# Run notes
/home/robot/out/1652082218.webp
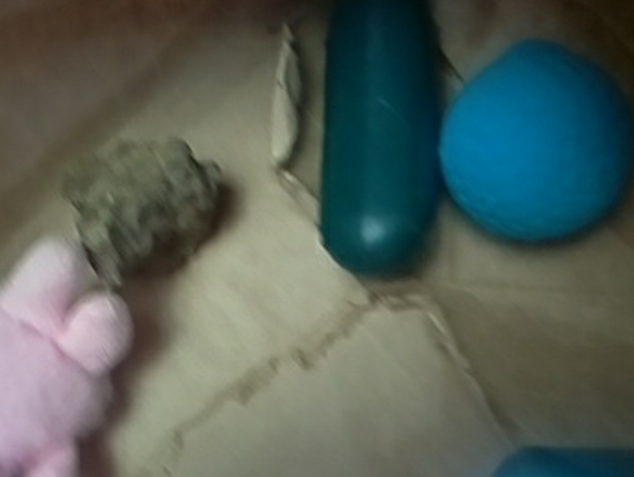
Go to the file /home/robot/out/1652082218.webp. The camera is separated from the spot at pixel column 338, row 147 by 14 cm.
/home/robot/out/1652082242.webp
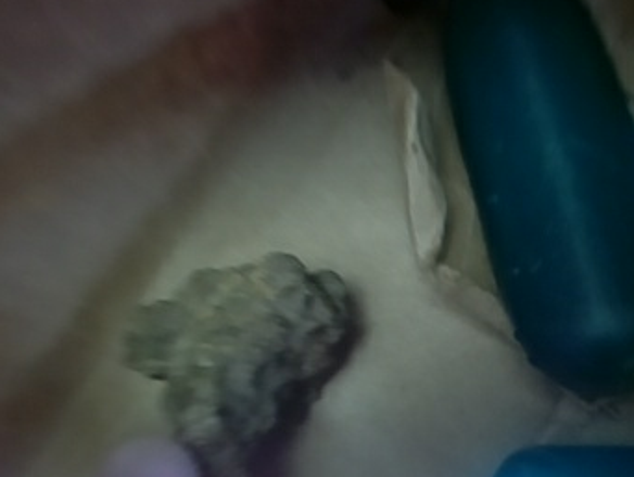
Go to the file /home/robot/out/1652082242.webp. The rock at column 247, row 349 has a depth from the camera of 9 cm.
